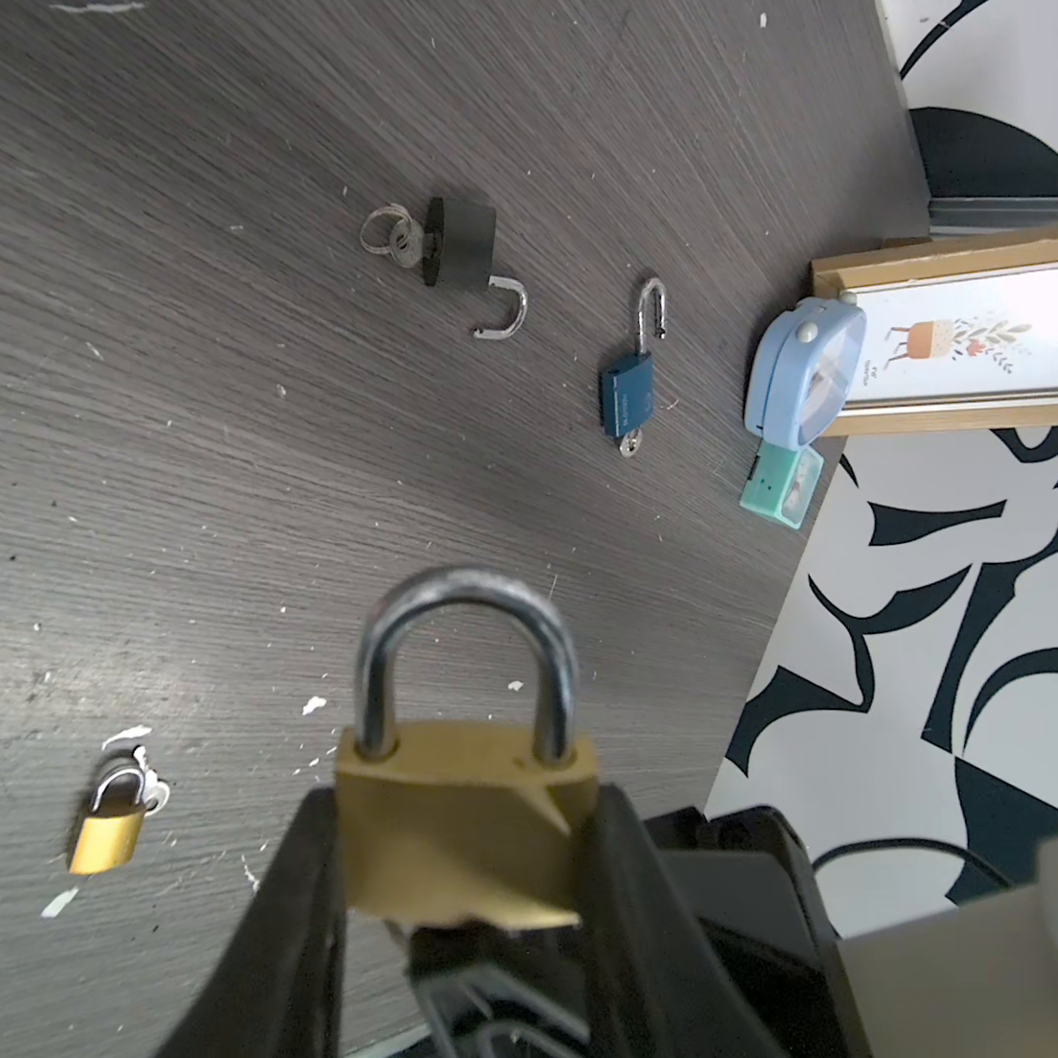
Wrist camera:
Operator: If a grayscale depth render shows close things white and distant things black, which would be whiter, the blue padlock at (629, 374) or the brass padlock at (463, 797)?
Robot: the brass padlock
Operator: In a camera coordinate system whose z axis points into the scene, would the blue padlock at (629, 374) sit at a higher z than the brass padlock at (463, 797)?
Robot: yes
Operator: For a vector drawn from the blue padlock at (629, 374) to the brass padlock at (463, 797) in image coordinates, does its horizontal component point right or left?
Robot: left
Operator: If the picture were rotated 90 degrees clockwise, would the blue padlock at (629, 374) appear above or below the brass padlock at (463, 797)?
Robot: below
